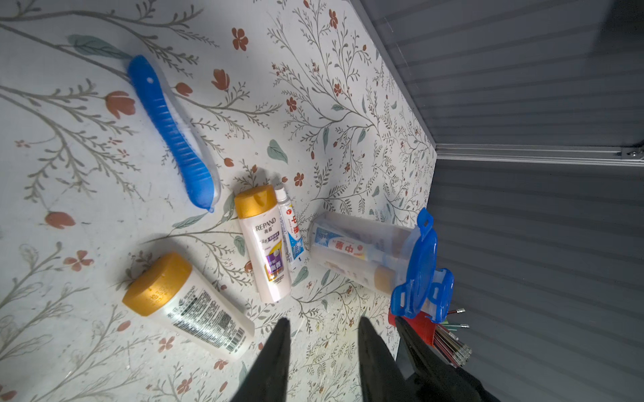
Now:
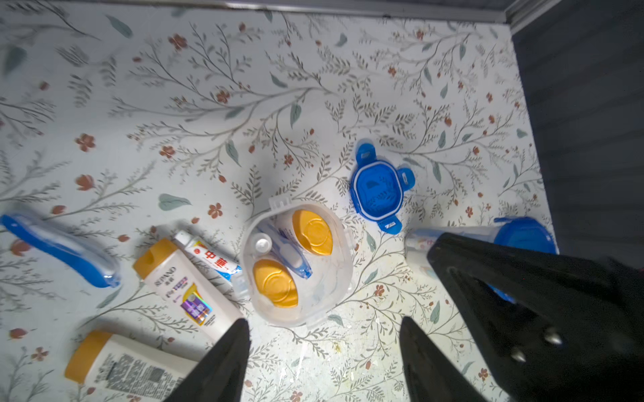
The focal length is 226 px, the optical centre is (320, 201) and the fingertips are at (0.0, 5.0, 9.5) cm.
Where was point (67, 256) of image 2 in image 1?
[187, 154]
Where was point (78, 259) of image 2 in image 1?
[198, 165]
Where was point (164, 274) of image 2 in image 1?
[267, 222]
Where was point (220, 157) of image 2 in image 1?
[318, 137]
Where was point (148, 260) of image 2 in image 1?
[260, 202]
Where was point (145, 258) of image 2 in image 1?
[257, 198]
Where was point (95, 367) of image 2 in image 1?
[177, 297]
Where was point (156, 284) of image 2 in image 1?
[256, 228]
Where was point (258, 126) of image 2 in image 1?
[344, 129]
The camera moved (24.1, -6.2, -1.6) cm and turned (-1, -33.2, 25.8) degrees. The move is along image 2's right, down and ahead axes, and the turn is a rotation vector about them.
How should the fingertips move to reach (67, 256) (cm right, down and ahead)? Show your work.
In image 1: (187, 154)
Lens distortion: small
With the camera's turn undone = (187, 154) rotated by (1, 33.2, -25.8) degrees = (320, 184)
Shift in x = 320 - 67 = 253 px
Pixels from centre = 320 - 320 = 0 px
Depth = (focal length * move right - pixels from centre * move ahead) / shift = (226 * 24.1 - 0 * (-1.6)) / 253 = (5446.6 - 0) / 253 = 5446.6 / 253 = 21.5 cm
Right of the camera ~ -24.2 cm
Down from the camera ~ 4.9 cm
From the fingertips = (right, down, depth) - fingertips = (-24.2, 4.9, 21.5) - (0.0, 5.0, 9.5) = (-24.2, -0.1, 12.0) cm
Between the fingers? no
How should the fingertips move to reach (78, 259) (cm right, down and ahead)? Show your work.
In image 1: (198, 165)
Lens distortion: small
With the camera's turn undone = (198, 165) rotated by (1, 33.2, -25.8) degrees = (331, 188)
Shift in x = 331 - 78 = 253 px
Pixels from centre = 331 - 320 = 11 px
Depth = (focal length * move right - pixels from centre * move ahead) / shift = (226 * 24.1 - 11 * (-1.6)) / 253 = (5446.6 - (-17.6)) / 253 = 5464.2 / 253 = 21.6 cm
Right of the camera ~ -23.2 cm
Down from the camera ~ 5.3 cm
From the fingertips = (right, down, depth) - fingertips = (-23.2, 5.3, 21.6) - (0.0, 5.0, 9.5) = (-23.2, 0.3, 12.1) cm
Between the fingers? no
